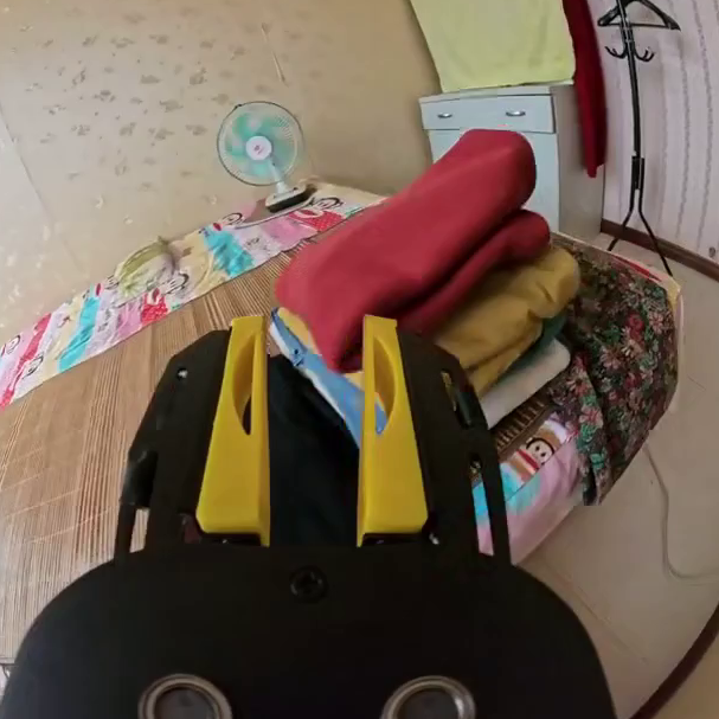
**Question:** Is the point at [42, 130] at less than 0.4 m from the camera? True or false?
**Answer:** False

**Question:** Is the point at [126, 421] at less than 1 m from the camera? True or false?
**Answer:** True

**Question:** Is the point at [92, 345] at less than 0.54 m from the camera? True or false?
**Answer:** False

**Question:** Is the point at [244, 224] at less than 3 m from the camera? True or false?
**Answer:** True

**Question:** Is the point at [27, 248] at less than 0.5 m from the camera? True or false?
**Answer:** False

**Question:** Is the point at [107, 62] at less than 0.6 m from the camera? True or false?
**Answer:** False

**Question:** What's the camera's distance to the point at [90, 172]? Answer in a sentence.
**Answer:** It's roughly 1.090 m from the lens.

